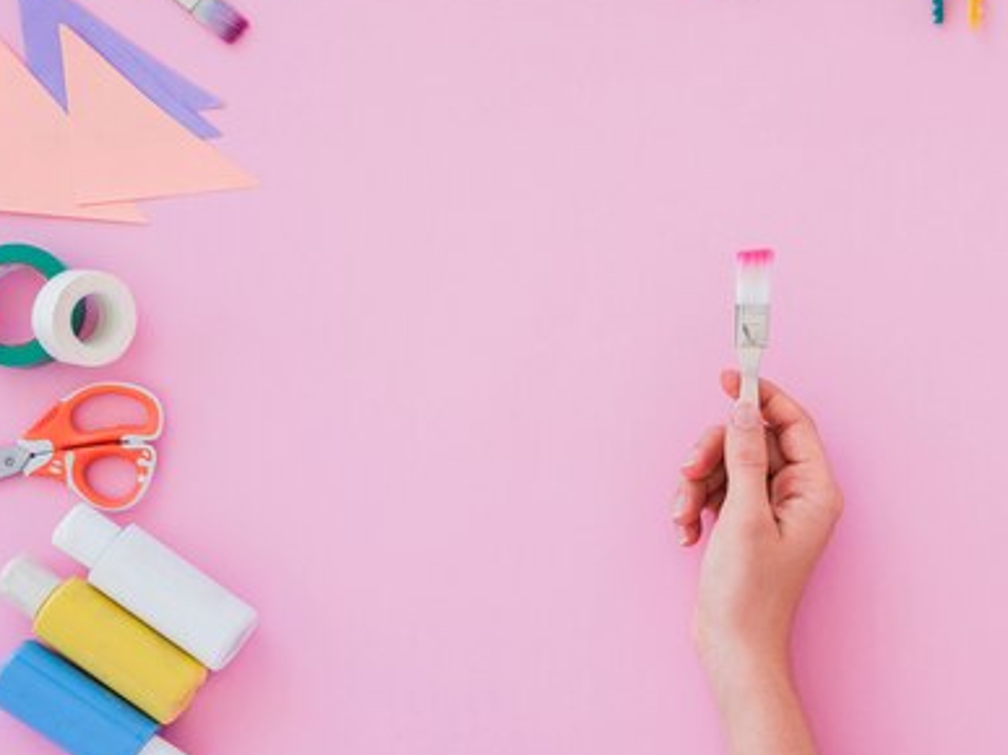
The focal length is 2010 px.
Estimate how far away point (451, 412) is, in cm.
113.0
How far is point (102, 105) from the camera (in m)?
1.140
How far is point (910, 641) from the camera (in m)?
1.118
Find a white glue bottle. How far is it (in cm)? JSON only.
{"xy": [157, 587], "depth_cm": 107.9}
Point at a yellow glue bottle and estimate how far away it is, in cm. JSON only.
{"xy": [102, 639], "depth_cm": 107.1}
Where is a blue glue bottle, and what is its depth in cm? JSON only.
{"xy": [89, 722], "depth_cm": 107.4}
